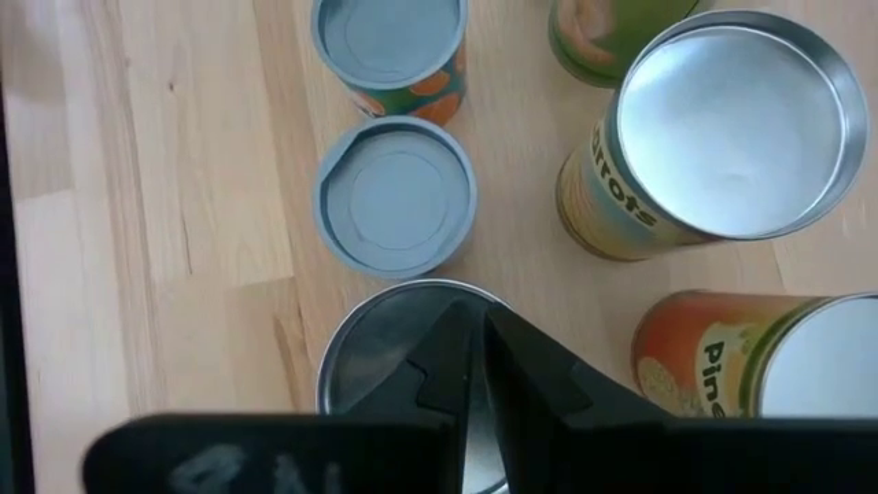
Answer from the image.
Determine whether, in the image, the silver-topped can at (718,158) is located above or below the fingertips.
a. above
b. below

a

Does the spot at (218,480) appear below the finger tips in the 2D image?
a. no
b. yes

b

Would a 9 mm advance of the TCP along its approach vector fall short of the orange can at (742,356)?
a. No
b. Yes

b

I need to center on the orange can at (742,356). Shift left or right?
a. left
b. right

b

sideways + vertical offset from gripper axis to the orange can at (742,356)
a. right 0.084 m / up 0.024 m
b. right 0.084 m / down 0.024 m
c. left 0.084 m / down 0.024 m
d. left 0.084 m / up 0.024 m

b

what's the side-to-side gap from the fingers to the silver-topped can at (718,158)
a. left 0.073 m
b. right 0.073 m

b

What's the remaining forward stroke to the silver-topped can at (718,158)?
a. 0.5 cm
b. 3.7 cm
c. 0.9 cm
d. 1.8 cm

b

